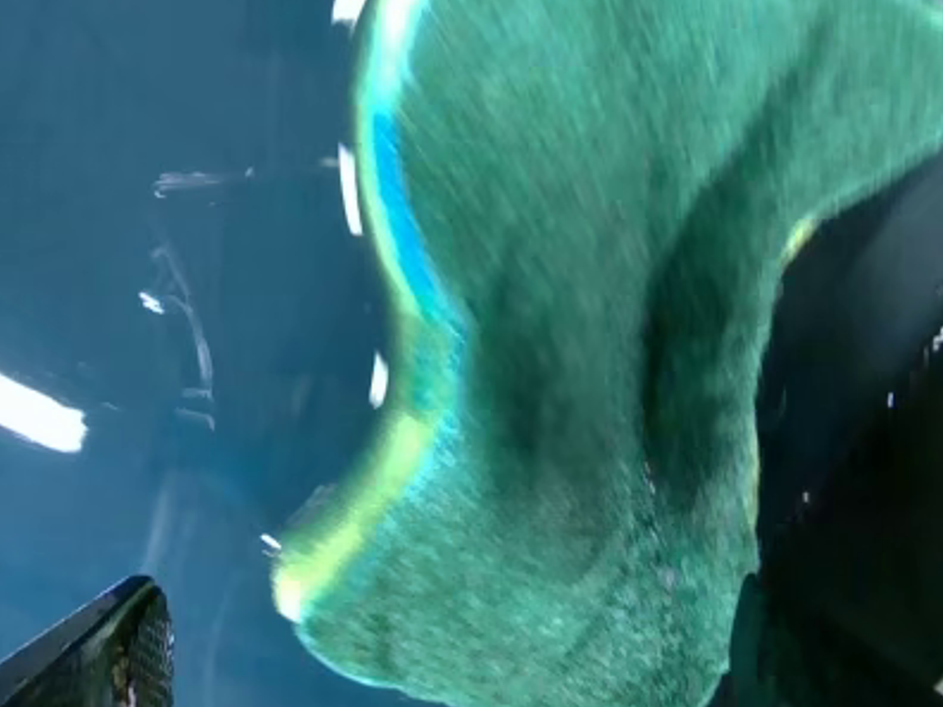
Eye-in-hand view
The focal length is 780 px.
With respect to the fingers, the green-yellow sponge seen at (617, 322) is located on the right.
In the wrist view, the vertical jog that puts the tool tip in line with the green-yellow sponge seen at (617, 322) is 3.3 cm up.
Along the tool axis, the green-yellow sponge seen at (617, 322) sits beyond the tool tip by 1.6 cm.
